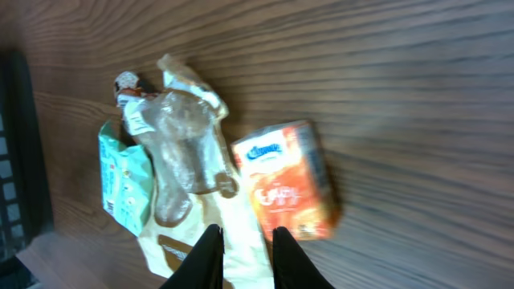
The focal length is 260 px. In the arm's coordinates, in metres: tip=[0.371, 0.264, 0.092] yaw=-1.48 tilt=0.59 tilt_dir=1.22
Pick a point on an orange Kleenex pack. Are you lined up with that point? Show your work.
Orange Kleenex pack: at (279, 159)
Going straight down, the gripper lands at: (323, 176)
Error right in the image: about -0.027 m
Error up in the image: about 0.011 m
Image right, in the arm's axes = (cos(yaw), sin(yaw)) = (cos(-1.48), sin(-1.48)) = (0.091, -0.996)
Image up, in the arm's axes = (-sin(yaw), cos(yaw)) = (0.996, 0.091)
Move = error right * image right + error up * image up = -0.027 * (0.091, -0.996) + 0.011 * (0.996, 0.091) = (0.008, 0.028) m
Target = tip + move = (0.371, 0.264) + (0.008, 0.028) = (0.379, 0.292) m
Length of the move = sqrt(0.008^2 + 0.028^2) = 0.029 m
Lined up (within 0.02 m)? 0.029 >= 0.02, so no
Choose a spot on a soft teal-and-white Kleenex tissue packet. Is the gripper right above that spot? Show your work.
Soft teal-and-white Kleenex tissue packet: at (125, 164)
Going straight down, the gripper lands at: (323, 176)
Error right in the image: about -0.184 m
Error up in the image: about -0.016 m (measured in the arm's xy plane; from this camera angle, the point appears above the landing spot)
Image right, in the arm's axes = (cos(yaw), sin(yaw)) = (cos(-1.48), sin(-1.48)) = (0.091, -0.996)
Image up, in the arm's axes = (-sin(yaw), cos(yaw)) = (0.996, 0.091)
Move = error right * image right + error up * image up = -0.184 * (0.091, -0.996) + (-0.016) * (0.996, 0.091) = (-0.033, 0.182) m
Target = tip + move = (0.371, 0.264) + (-0.033, 0.182) = (0.338, 0.446) m
Length of the move = sqrt((-0.033)^2 + 0.182^2) = 0.185 m
Lined up (within 0.02 m)? 0.185 >= 0.02, so no
